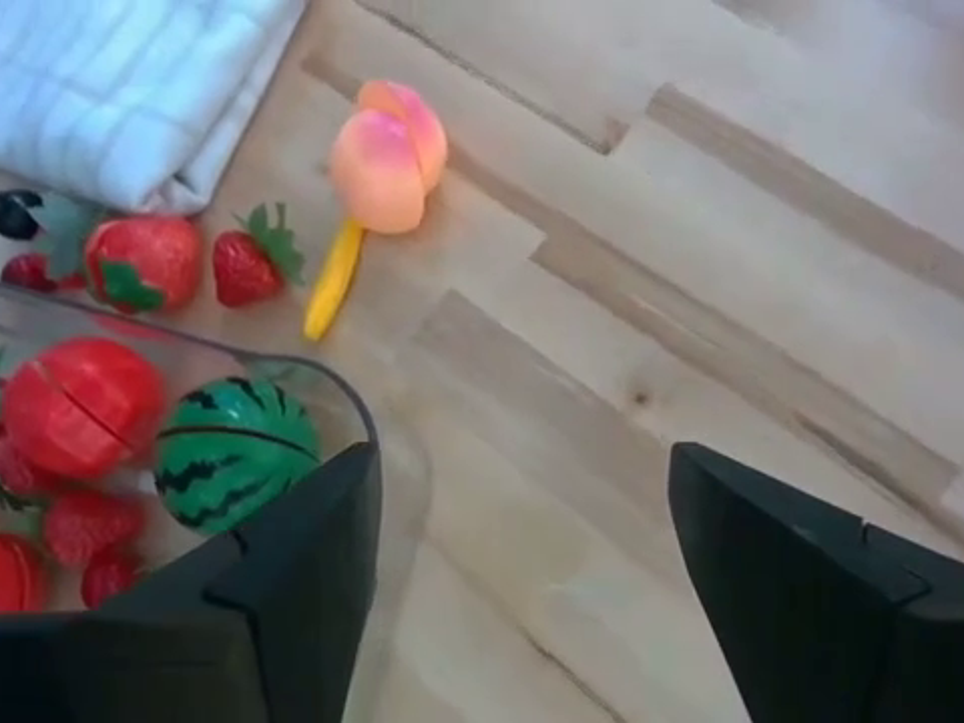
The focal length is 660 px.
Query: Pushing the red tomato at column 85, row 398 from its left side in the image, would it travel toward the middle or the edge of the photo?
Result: the middle
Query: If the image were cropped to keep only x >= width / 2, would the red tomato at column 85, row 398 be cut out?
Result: yes
